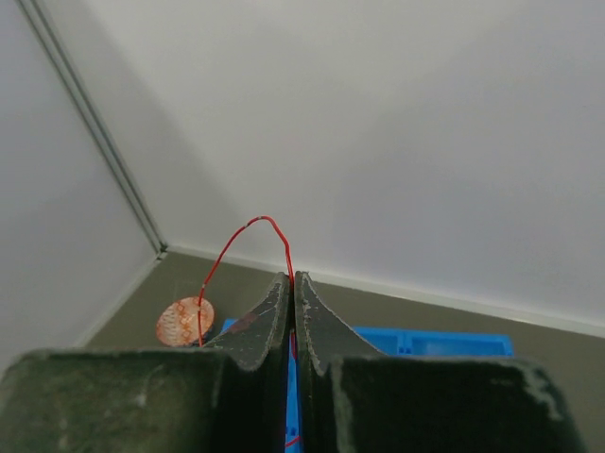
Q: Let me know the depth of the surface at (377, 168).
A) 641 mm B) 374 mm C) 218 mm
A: A
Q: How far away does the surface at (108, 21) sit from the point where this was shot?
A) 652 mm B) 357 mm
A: A
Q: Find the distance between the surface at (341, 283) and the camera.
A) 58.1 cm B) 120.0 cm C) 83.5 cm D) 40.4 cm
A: C
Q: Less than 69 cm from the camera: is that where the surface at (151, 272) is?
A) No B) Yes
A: A
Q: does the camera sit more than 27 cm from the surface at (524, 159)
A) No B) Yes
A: B
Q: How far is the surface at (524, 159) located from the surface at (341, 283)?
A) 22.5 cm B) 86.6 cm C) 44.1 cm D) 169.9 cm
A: C
